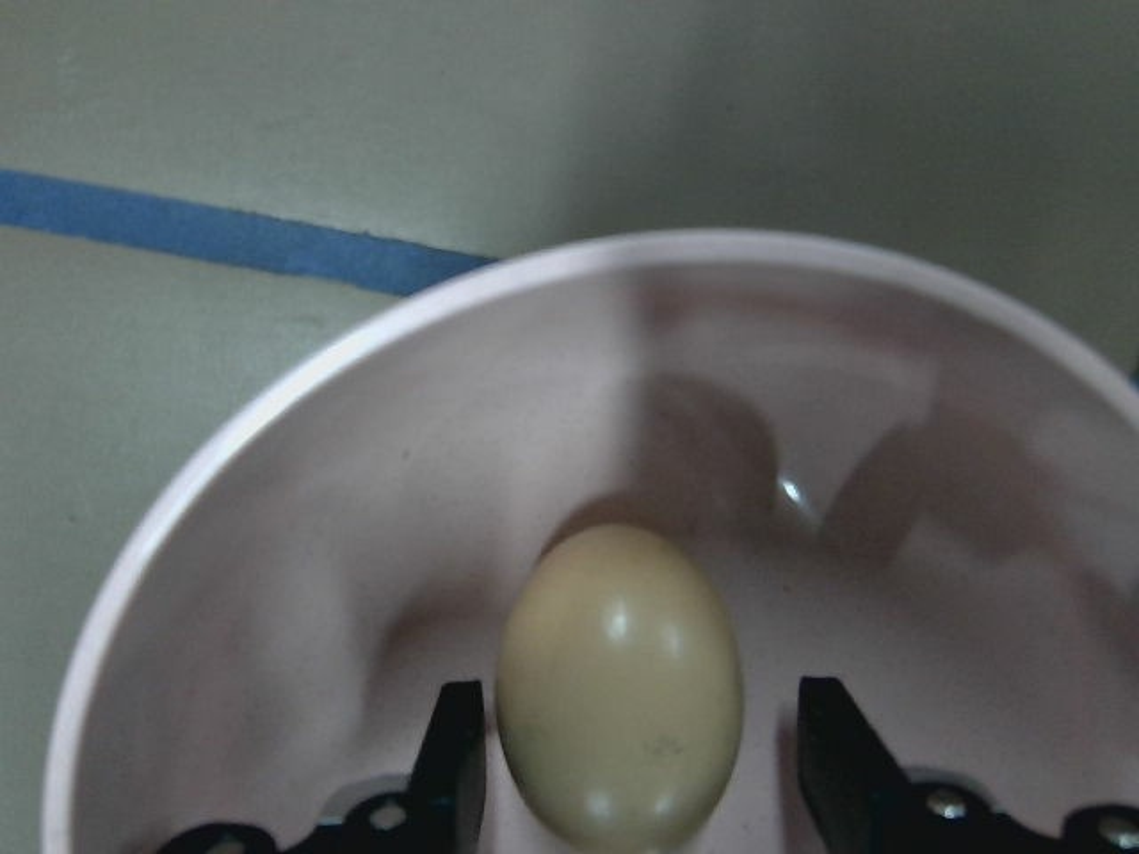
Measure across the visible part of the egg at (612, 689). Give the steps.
Actual span: about 4.0 cm
Edge pixels: (497, 689), (741, 689)
Span in the image = 741 - 497 = 244 px
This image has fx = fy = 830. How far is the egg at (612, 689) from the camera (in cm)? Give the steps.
Depth = focal length * actual span / span in the image = 830 * 4.0 / 244 = 13.6 cm
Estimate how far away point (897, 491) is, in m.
0.137
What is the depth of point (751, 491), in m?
0.153
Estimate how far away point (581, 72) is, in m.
0.147
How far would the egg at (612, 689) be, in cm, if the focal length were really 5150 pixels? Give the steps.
Depth = focal length * actual span / span in the image = 5150 * 4.0 / 244 = 84.4 cm
